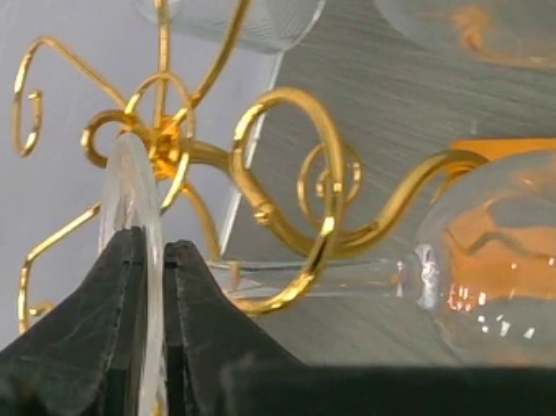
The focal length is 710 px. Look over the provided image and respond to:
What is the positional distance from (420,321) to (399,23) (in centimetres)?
32.6

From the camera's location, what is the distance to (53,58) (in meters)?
0.652

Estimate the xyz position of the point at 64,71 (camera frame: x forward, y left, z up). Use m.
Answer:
(0.663, 0.208, 0.133)

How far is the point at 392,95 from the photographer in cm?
60.1

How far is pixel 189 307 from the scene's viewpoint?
10.1 centimetres

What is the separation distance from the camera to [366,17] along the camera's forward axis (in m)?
0.634

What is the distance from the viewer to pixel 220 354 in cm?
8.5

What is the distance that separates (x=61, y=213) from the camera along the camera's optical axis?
71.2 cm

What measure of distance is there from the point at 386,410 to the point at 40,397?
1.9 cm

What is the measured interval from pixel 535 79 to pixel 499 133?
0.043 m

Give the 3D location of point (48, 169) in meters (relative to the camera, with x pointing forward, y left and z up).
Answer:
(0.687, 0.232, 0.038)

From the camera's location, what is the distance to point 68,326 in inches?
3.58

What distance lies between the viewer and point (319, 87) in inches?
26.44

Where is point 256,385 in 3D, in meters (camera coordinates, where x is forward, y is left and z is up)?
(0.035, 0.001, -0.009)

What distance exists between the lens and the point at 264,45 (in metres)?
0.334
